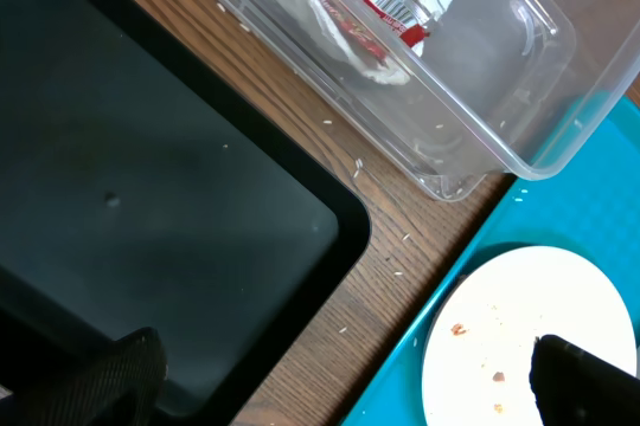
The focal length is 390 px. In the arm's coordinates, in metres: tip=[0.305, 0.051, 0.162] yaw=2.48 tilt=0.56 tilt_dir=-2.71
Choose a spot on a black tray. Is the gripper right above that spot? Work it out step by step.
Black tray: pixel (162, 220)
Spot straight below the gripper: (277, 271)
Error right in the image ~ -0.071 m
Error up in the image ~ 0.033 m
Image right, in the arm's axes = (cos(yaw), sin(yaw)) = (cos(2.48), sin(2.48)) = (-0.789, 0.614)
Image up, in the arm's axes = (-sin(yaw), cos(yaw)) = (-0.614, -0.789)
Move = error right * image right + error up * image up = -0.071 * (-0.789, 0.614) + 0.033 * (-0.614, -0.789) = (0.036, -0.070) m
Target = tip + move = (0.305, 0.051) + (0.036, -0.070) = (0.341, -0.019) m
Distance to move = sqrt(0.036**2 + (-0.070)**2) = 0.079 m
Lined up (within 0.02 m)? 0.079 >= 0.02, so no
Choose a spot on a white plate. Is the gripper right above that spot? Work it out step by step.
White plate: pixel (539, 294)
Spot straight below the gripper: (277, 271)
Error right in the image ~ 0.201 m
Error up in the image ~ -0.020 m
Image right, in the arm's axes = (cos(yaw), sin(yaw)) = (cos(2.48), sin(2.48)) = (-0.789, 0.614)
Image up, in the arm's axes = (-sin(yaw), cos(yaw)) = (-0.614, -0.789)
Move = error right * image right + error up * image up = 0.201 * (-0.789, 0.614) + (-0.020) * (-0.614, -0.789) = (-0.146, 0.139) m
Target = tip + move = (0.305, 0.051) + (-0.146, 0.139) = (0.159, 0.190) m
Distance to move = sqrt((-0.146)**2 + 0.139**2) = 0.202 m
Lined up (within 0.02 m)? 0.202 >= 0.02, so no
